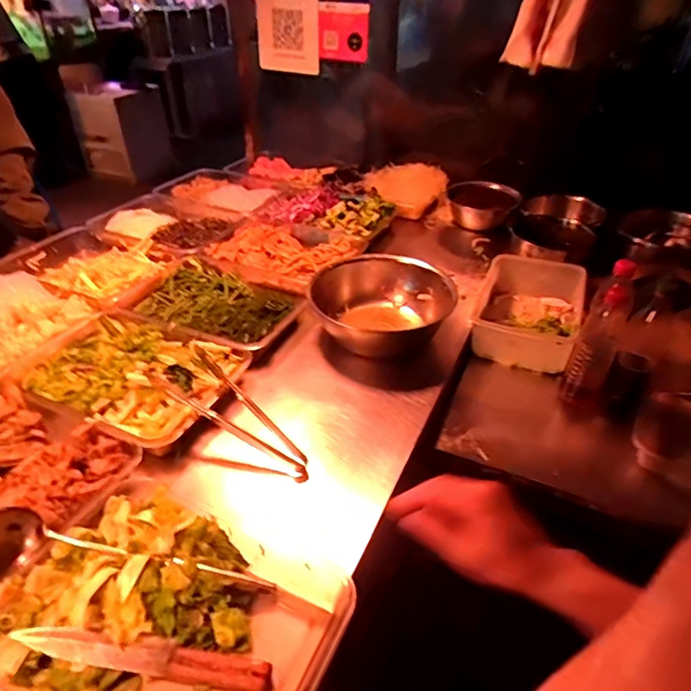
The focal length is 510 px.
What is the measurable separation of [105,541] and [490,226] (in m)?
1.126

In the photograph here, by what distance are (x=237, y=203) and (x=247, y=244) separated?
225 mm

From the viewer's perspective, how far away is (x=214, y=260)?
3.829 ft

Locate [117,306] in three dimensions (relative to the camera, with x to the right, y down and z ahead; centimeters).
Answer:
(-45.5, -7.8, 102.4)

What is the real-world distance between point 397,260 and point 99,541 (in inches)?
29.14

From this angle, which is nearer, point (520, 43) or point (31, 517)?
point (31, 517)

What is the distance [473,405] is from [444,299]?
219mm

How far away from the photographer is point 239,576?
611 millimetres

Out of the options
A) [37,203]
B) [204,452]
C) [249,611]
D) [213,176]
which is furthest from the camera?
[213,176]

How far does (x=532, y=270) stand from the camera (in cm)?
117.1

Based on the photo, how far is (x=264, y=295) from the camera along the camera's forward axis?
3.485 ft

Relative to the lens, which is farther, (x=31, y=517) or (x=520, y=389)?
(x=520, y=389)

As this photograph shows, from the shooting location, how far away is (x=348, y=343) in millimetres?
961

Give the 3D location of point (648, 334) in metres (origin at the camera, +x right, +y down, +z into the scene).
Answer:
(0.551, -0.020, 0.935)

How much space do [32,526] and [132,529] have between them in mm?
111

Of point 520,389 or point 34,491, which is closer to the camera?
point 34,491

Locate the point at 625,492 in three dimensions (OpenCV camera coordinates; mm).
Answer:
(427, 224, 783)

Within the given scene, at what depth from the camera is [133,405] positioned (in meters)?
0.812

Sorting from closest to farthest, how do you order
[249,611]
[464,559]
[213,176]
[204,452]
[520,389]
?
[464,559] < [249,611] < [204,452] < [520,389] < [213,176]

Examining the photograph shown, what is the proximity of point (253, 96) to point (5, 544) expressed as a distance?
4.899 feet

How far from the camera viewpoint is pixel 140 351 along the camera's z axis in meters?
0.942

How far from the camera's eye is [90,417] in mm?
759

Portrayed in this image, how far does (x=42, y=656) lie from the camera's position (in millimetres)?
537
